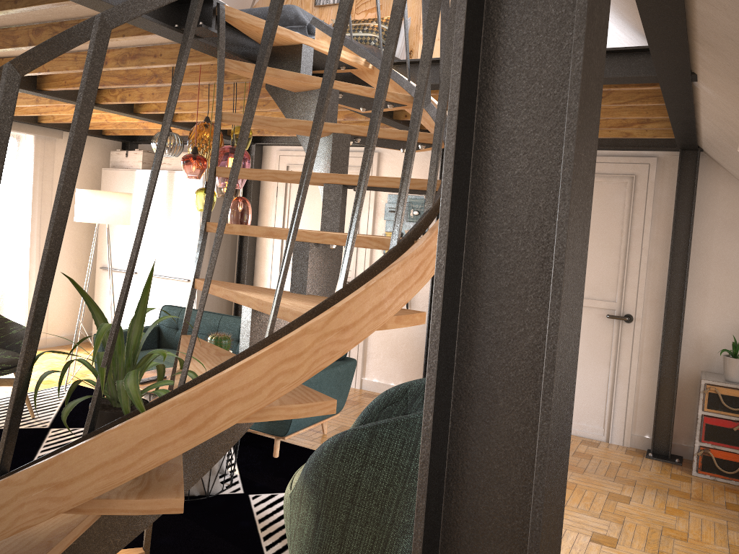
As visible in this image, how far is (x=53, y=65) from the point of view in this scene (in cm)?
387

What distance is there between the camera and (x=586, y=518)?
372cm

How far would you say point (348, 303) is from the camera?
5.79ft

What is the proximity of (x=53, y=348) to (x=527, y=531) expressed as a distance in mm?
7256

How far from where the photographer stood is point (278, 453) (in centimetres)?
429

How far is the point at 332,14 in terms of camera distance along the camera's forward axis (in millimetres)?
6344

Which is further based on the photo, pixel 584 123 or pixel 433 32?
pixel 433 32

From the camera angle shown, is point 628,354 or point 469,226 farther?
point 628,354

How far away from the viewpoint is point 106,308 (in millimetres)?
7087

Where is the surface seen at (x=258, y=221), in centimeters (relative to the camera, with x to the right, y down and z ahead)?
(-118, -30, 683)

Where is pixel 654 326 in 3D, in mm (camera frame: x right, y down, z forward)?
(2235, 601, 5019)

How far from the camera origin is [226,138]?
6.40 m

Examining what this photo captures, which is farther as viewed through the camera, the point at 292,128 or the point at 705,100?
the point at 705,100

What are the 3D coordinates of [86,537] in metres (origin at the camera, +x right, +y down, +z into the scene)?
(-0.90, 0.92, 2.04)

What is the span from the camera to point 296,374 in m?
1.69

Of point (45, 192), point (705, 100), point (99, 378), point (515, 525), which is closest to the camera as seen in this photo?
point (515, 525)

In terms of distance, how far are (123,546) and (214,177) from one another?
1.37m

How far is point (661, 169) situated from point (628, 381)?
1698mm

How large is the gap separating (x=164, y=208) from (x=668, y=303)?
15.9ft

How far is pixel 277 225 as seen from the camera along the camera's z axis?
6.67m

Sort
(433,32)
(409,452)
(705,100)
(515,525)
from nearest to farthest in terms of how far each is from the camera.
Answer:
(515,525)
(433,32)
(409,452)
(705,100)

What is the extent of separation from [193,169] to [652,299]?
361 centimetres

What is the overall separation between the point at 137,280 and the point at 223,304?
0.96m
